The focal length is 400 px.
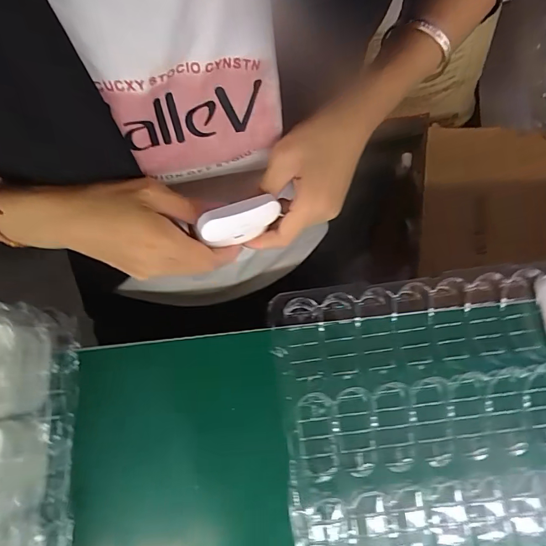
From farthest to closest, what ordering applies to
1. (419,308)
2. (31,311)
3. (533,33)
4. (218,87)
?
1. (533,33)
2. (419,308)
3. (31,311)
4. (218,87)

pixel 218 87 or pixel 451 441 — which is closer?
pixel 218 87

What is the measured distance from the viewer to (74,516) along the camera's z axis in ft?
1.042

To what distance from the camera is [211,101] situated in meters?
0.271

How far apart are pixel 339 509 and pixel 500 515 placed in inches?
5.02

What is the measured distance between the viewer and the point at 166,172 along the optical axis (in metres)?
0.311

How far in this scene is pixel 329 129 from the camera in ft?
0.992

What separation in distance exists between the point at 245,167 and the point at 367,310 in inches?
6.24

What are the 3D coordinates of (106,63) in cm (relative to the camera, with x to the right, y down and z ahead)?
(-9.4, -11.7, 22.5)

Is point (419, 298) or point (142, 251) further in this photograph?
point (419, 298)

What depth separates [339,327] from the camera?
1.139ft

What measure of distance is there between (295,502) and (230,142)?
0.271 metres

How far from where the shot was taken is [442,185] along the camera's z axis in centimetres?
76.2

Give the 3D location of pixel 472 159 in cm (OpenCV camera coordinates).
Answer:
(36.4, -20.8, 73.4)

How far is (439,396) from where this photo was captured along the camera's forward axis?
0.332 meters

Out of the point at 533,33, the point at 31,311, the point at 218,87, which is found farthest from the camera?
the point at 533,33

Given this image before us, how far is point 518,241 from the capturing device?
0.687 metres

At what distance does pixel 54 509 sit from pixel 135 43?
0.331 metres

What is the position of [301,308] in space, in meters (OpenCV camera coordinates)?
(0.025, 0.031, 0.354)

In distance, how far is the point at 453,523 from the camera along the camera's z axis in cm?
31.5

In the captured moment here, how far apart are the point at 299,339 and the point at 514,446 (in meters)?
0.192

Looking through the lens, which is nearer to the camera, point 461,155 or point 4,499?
point 4,499

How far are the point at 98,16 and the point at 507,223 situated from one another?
0.704 m
